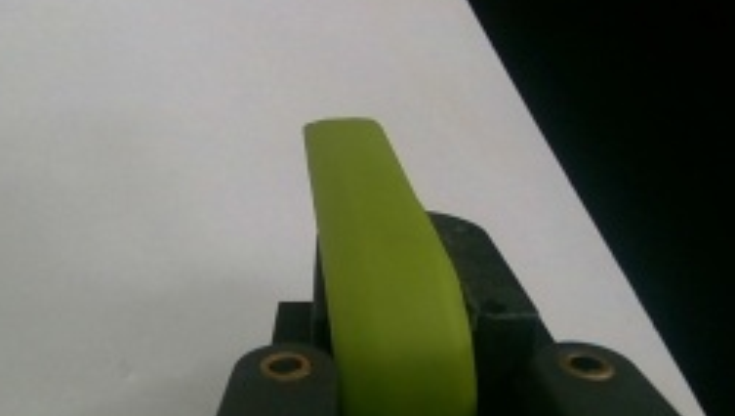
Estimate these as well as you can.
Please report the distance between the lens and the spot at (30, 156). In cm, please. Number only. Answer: 19.1
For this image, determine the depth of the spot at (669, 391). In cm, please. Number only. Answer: 45.0
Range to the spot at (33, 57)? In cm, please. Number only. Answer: 21.0
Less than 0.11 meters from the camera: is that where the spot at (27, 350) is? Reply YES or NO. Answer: NO
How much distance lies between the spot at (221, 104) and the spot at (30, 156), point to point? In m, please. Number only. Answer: 0.088
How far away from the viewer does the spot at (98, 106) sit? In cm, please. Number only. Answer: 21.9
